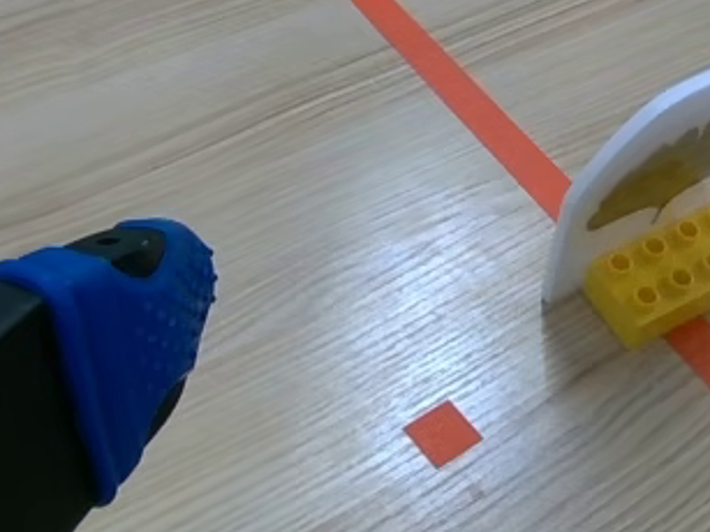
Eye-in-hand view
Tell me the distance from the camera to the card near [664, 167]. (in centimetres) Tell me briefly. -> The card near [664, 167] sits about 30.2 centimetres away.
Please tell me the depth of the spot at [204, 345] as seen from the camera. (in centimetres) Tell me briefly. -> It's about 34.6 centimetres away.
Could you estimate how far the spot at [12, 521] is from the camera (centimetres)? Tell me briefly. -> Estimated at 9.0 centimetres.
